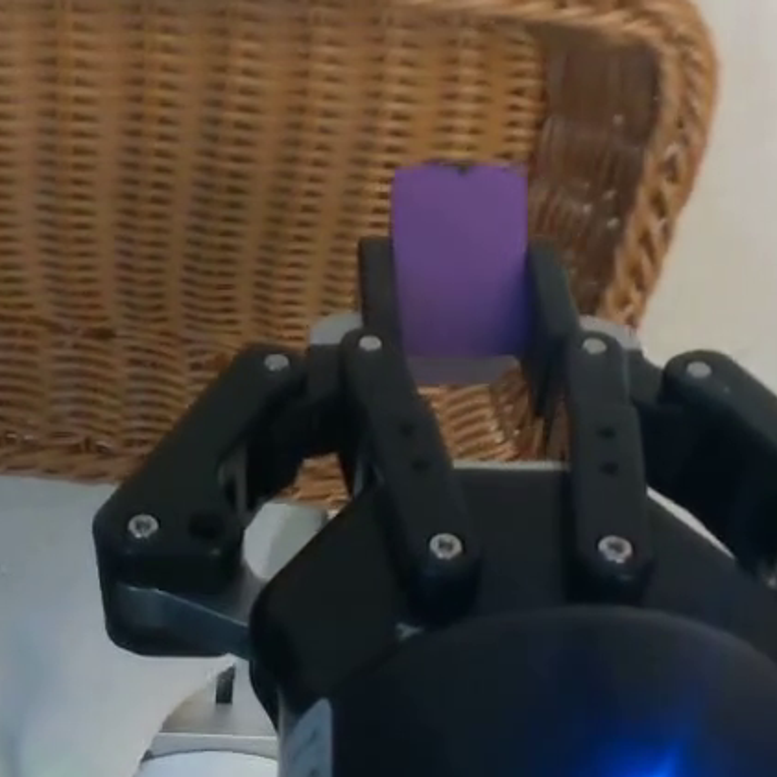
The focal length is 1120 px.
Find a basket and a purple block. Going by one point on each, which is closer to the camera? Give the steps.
Basket: pixel (2, 222), depth ≈ 37.4 cm
Purple block: pixel (458, 220), depth ≈ 21.7 cm
Compare the depths: 21.7 < 37.4
Answer: purple block
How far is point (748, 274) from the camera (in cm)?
41.0
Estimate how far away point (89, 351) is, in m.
0.400
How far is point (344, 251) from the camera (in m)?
0.385
